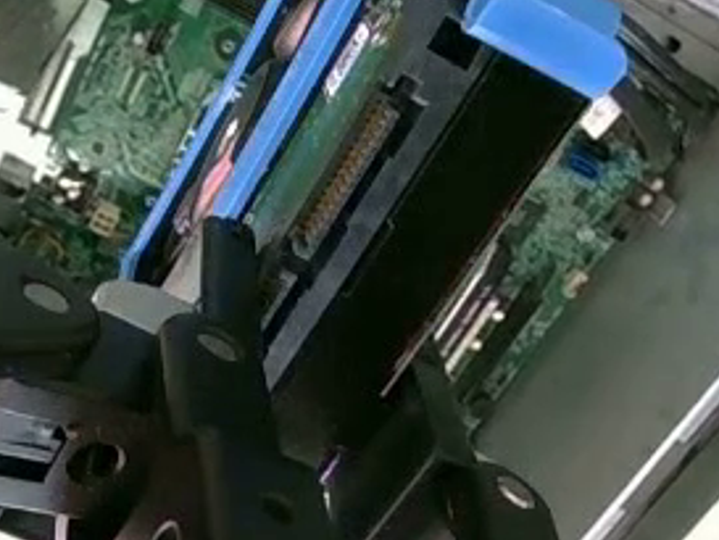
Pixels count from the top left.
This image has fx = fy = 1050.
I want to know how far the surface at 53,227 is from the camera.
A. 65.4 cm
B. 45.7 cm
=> B
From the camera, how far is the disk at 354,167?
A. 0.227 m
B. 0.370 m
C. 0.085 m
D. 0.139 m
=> D
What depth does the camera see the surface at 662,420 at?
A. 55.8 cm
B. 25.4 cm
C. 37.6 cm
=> C
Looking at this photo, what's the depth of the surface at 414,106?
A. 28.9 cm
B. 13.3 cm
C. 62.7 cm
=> B
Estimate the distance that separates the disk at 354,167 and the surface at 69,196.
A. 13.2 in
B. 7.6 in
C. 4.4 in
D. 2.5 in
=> A
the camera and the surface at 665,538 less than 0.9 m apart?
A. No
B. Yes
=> B
